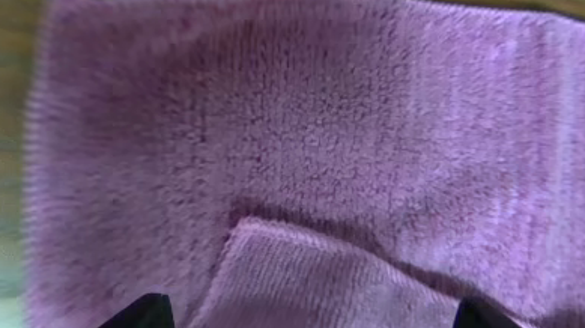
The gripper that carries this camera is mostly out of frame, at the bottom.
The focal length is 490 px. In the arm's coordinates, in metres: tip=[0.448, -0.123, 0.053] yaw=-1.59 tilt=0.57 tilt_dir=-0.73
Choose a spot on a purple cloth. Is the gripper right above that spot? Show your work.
Purple cloth: at (524, 151)
Spot straight below the gripper: (227, 248)
Gap right in the picture ~ 0.118 m
Gap up in the picture ~ 0.030 m
Picture right, in the arm's axes = (cos(yaw), sin(yaw)) = (cos(-1.59), sin(-1.59)) = (-0.019, -1.000)
Picture up, in the arm's axes = (-sin(yaw), cos(yaw)) = (1.000, -0.019)
Move = gap right * picture right + gap up * picture up = 0.118 * (-0.019, -1.000) + 0.030 * (1.000, -0.019) = (0.028, -0.119) m
Goal = tip + move = (0.448, -0.123) + (0.028, -0.119) = (0.476, -0.242) m
Distance to move = sqrt(0.028**2 + (-0.119)**2) = 0.122 m
Lined up (within 0.02 m)? 0.122 >= 0.02, so no
